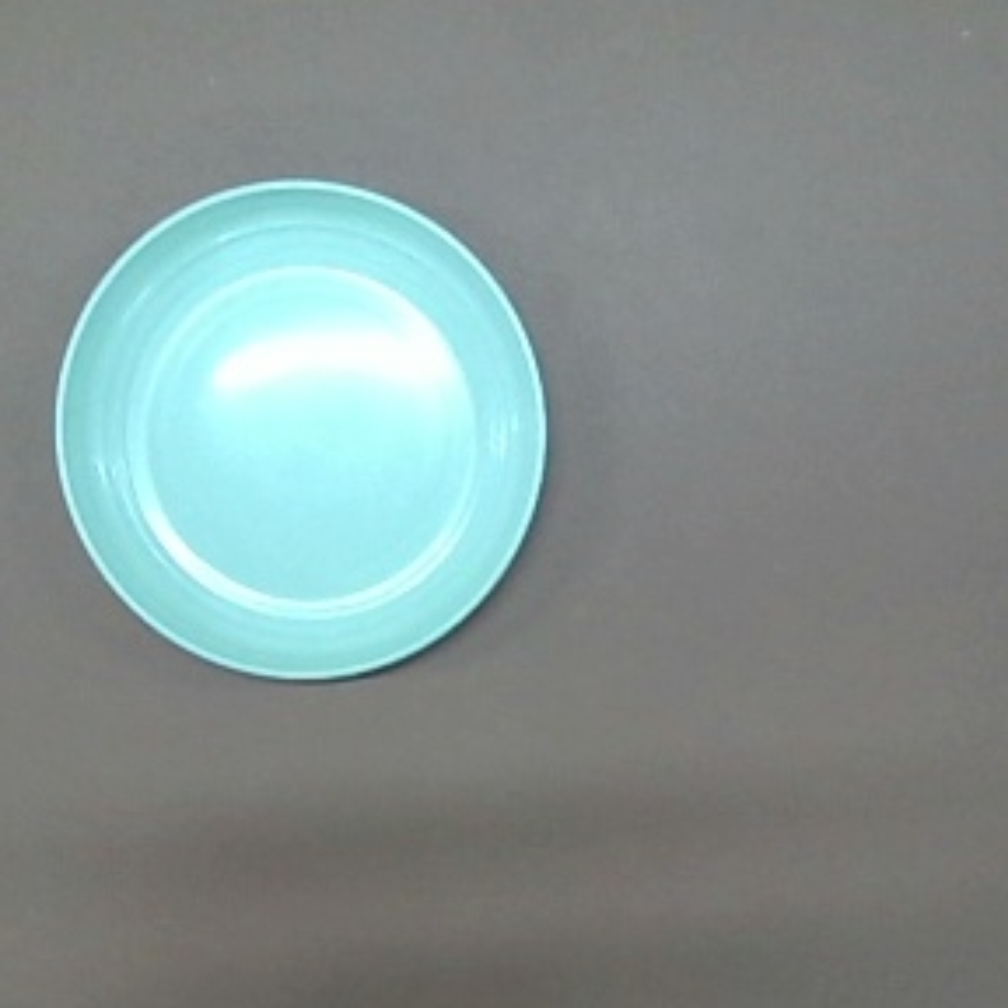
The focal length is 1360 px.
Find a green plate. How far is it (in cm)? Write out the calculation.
Location: (302, 407)
Opposite edges: (301, 183), (301, 677)
Apparent size = 677 - 183 = 494 px
Actual size ≈ 19.6 cm
Depth = focal length · actual size / apparent size = 1360 · 19.6 / 494 = 54.0 cm
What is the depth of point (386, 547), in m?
0.566
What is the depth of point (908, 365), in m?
0.558
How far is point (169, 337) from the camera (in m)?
0.554
